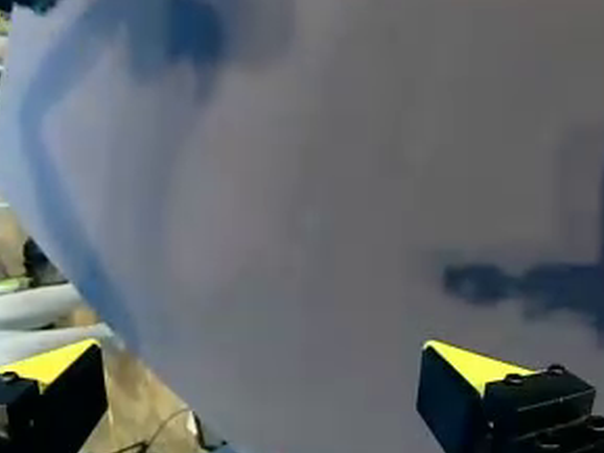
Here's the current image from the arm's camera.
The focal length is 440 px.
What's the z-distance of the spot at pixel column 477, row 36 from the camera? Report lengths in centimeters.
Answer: 23.3
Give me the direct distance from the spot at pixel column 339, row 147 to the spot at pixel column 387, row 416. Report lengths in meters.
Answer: 0.197
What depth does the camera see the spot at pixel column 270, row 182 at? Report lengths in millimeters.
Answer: 339
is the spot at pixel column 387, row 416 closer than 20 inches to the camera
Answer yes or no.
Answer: yes
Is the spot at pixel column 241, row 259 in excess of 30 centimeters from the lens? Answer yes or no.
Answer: yes
